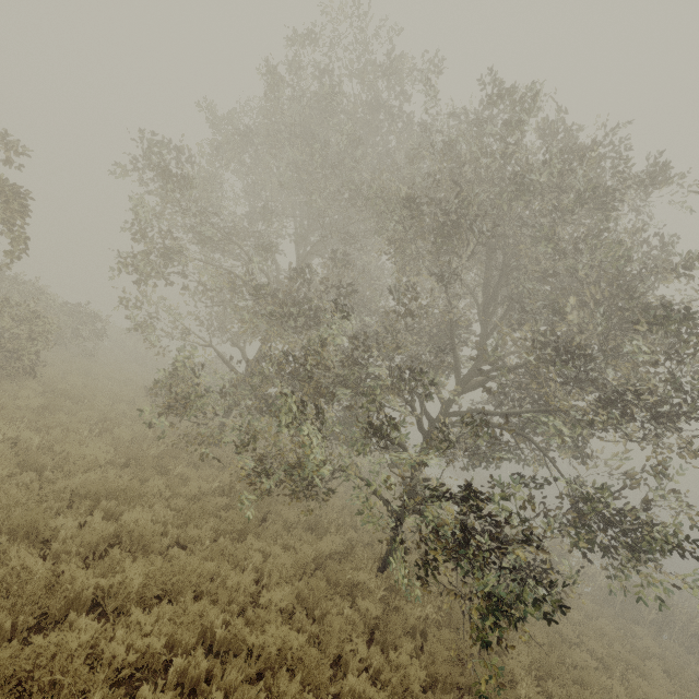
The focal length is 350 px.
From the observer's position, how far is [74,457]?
790cm

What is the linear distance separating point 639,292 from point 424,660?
8.20 m

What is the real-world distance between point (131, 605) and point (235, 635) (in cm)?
159

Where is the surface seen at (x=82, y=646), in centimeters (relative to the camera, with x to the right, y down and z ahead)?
(-316, 351, 413)

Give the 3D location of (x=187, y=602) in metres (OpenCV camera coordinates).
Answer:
(-2.53, 3.94, 5.45)

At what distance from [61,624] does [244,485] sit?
20.6 feet

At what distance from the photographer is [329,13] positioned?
33.0ft

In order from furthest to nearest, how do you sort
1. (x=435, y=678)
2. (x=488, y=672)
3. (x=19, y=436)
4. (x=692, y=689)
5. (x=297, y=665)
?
(x=692, y=689), (x=19, y=436), (x=488, y=672), (x=435, y=678), (x=297, y=665)

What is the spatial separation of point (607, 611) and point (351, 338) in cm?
1672

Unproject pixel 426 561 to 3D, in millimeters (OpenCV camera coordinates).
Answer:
(1429, 3944, 6488)

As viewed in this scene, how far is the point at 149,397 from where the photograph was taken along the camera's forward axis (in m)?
14.8

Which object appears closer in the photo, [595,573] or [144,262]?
[144,262]

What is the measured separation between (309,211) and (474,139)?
23.6 ft

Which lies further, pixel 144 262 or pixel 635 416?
pixel 144 262

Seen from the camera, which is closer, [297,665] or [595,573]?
[297,665]

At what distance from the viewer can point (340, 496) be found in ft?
46.2

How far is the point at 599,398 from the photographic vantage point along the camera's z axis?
663 cm

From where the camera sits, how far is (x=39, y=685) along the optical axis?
3.77 m

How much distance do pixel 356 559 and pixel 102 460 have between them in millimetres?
6514

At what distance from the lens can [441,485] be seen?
555cm

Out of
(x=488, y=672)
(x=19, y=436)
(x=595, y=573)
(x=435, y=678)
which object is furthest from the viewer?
(x=595, y=573)

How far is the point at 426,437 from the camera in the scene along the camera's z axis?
30.2 feet
